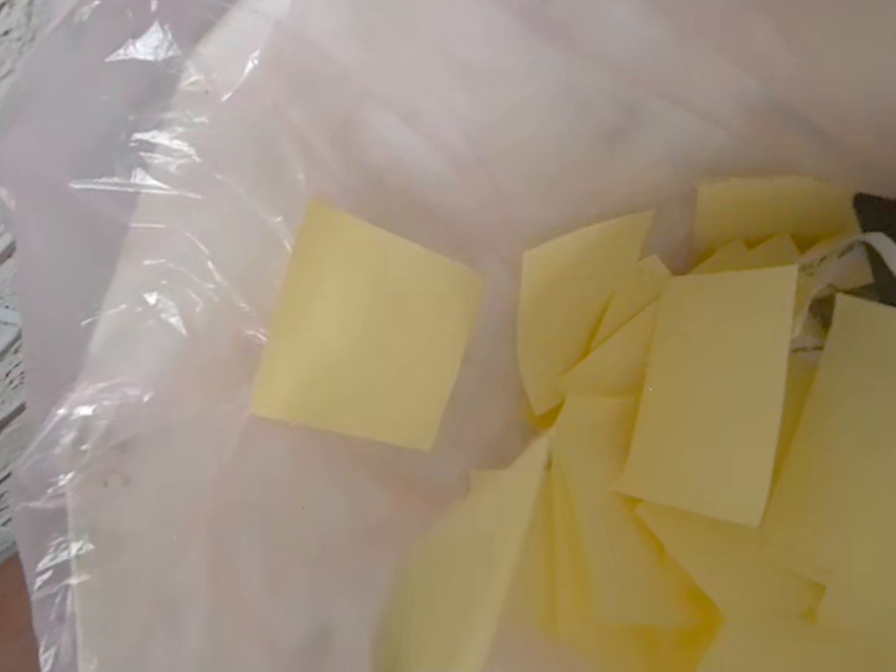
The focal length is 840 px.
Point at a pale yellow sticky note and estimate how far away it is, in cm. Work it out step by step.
Location: (719, 351)
Endpoints: (689, 509), (741, 271)
Size in the image = √((741 − 689)² + (509 − 271)²) = 244 px
Real size ≈ 7.6 cm
Depth = focal length × real size / size in the image = 840 × 7.6 / 244 = 26.2 cm
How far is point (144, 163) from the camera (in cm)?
19.7
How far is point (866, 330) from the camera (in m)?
0.254
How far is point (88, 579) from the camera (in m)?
0.179
